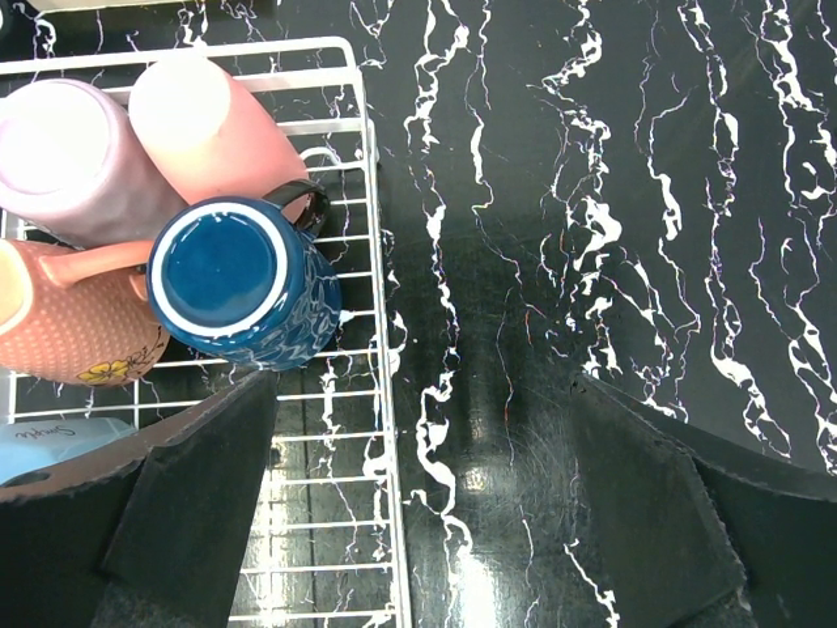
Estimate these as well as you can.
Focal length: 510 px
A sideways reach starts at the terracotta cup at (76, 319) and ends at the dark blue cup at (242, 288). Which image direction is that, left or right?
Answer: right
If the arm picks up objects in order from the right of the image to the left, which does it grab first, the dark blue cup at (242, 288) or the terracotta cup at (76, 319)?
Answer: the dark blue cup
